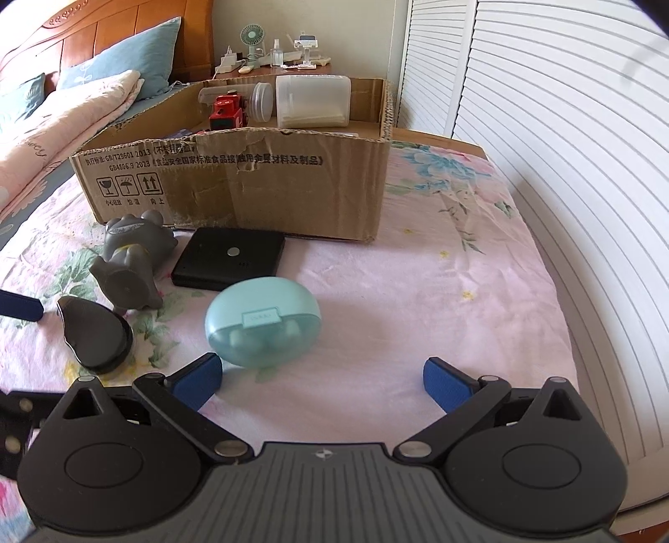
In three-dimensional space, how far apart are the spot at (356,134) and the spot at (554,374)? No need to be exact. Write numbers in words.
thirty centimetres

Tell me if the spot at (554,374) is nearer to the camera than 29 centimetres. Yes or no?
yes

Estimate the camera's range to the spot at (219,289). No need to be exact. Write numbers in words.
eighteen centimetres

